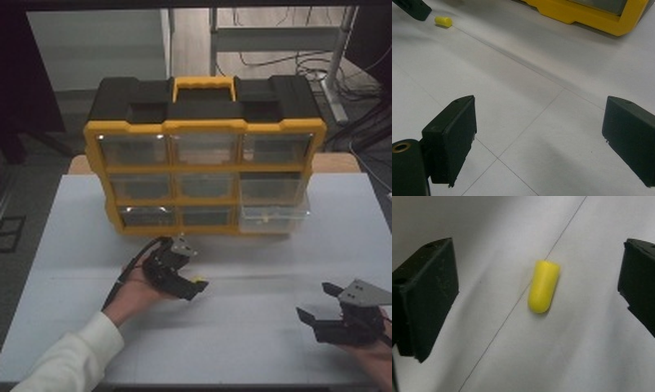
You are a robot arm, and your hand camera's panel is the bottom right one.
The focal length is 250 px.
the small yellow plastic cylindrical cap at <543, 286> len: 1.0 inches.
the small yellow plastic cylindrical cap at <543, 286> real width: 0.5 inches.
